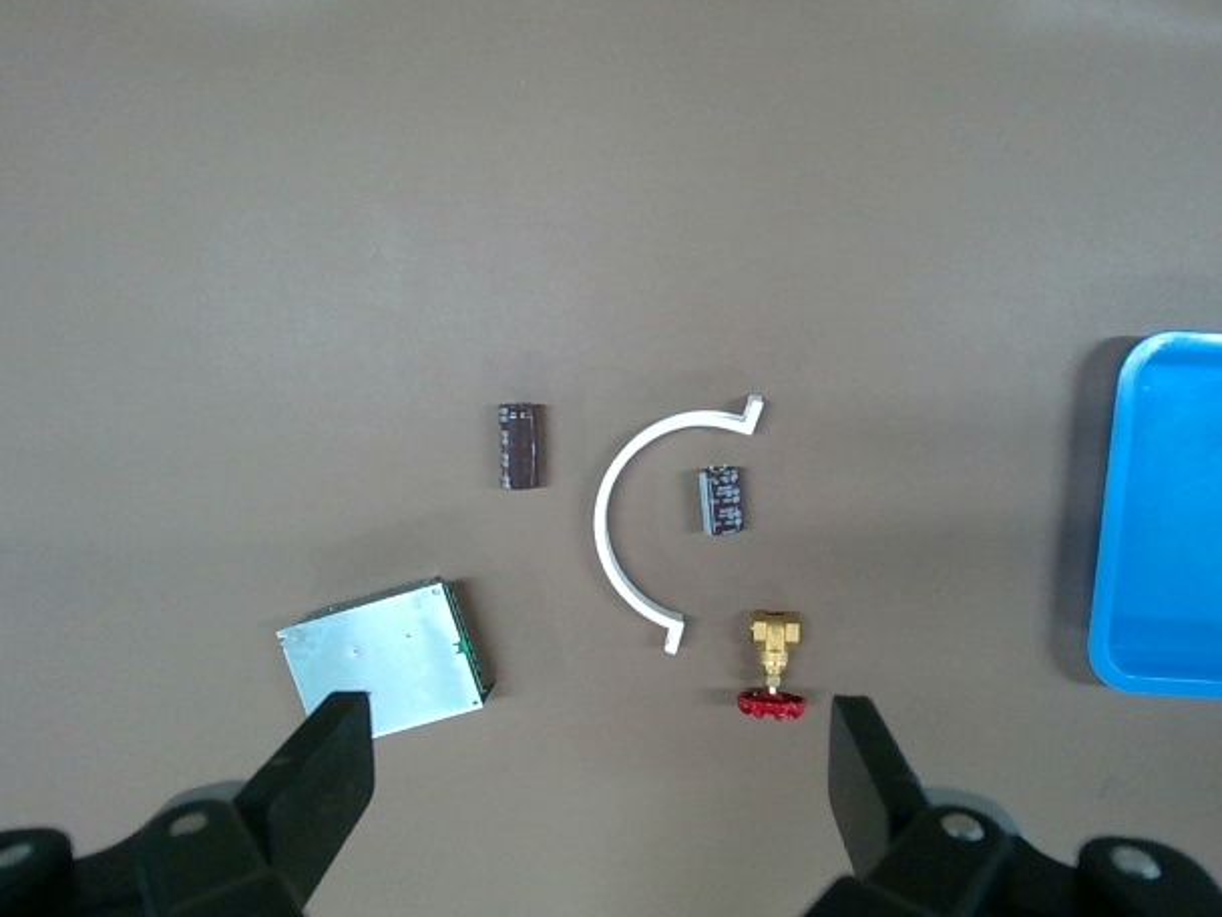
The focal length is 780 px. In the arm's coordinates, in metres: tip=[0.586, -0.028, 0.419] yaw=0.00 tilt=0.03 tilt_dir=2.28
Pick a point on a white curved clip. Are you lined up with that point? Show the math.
White curved clip: at (744, 423)
Spot straight below the gripper: (648, 488)
Gap right in the picture ≈ 0.071 m
Gap up in the picture ≈ 0.049 m
Picture right, in the arm's axes = (cos(yaw), sin(yaw)) = (cos(0.00), sin(0.00)) = (1.000, 0.000)
Picture up, in the arm's axes = (-sin(yaw), cos(yaw)) = (0.000, 1.000)
Move = gap right * picture right + gap up * picture up = 0.071 * (1.000, 0.000) + 0.049 * (0.000, 1.000) = (0.071, 0.049) m
New position = tip + move = (0.586, -0.028) + (0.071, 0.049) = (0.657, 0.021) m
Distance to move = sqrt(0.071^2 + 0.049^2) = 0.086 m
Lined up (within 0.02 m)? 0.086 >= 0.02, so no
